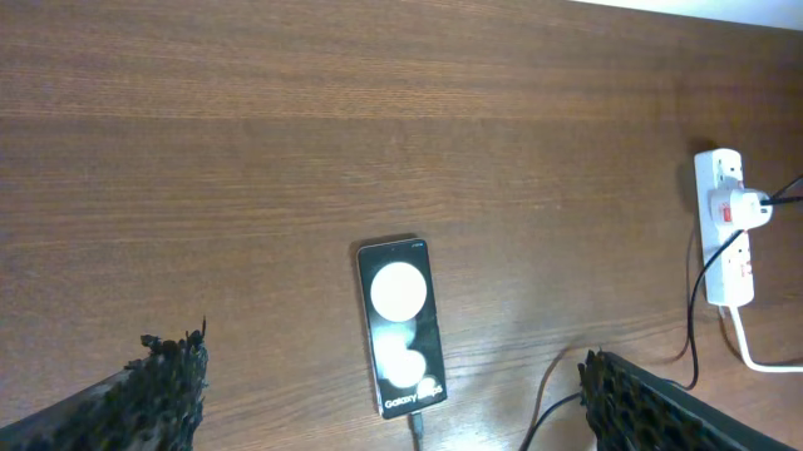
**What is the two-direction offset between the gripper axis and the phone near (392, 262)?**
left: 0.010 meters, down: 0.131 meters

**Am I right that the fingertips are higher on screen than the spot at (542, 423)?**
yes

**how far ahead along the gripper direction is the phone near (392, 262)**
0.265 meters

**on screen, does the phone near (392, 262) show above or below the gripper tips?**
above

